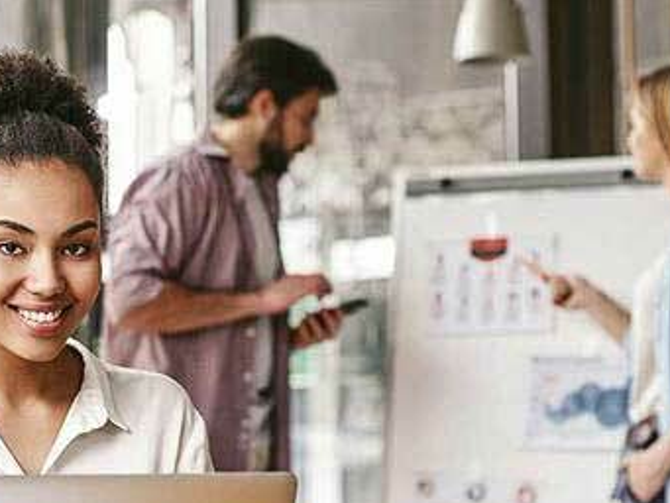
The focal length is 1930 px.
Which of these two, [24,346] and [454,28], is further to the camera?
[454,28]

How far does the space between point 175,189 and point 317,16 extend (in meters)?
2.13

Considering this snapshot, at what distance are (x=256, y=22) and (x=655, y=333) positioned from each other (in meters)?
2.50

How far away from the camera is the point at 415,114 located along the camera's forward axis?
6.66 m

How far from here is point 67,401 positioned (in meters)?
2.26

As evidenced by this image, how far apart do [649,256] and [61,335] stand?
361 centimetres

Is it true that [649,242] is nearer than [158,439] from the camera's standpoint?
No

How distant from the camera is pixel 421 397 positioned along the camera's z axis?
5667mm

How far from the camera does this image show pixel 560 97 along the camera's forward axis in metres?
6.65

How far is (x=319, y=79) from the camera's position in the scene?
15.3 ft

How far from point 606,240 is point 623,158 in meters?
0.26

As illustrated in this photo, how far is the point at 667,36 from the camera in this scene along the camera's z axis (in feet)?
21.9

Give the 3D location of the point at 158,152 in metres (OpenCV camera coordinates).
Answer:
(-0.58, -0.33, 6.34)

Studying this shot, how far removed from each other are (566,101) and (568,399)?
1.46 metres

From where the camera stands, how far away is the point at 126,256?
178 inches

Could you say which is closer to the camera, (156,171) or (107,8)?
(156,171)

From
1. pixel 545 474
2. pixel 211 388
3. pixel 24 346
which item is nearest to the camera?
pixel 24 346

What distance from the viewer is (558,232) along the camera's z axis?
570 cm

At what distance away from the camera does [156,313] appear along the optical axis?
4473 mm

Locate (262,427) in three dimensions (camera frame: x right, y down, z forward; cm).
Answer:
(-18, 43, 467)

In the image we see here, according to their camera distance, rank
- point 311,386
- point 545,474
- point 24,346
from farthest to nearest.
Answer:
point 311,386 > point 545,474 > point 24,346

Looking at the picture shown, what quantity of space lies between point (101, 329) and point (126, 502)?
3.95 metres

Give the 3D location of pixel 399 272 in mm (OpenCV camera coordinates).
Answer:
(194, 62, 5800)
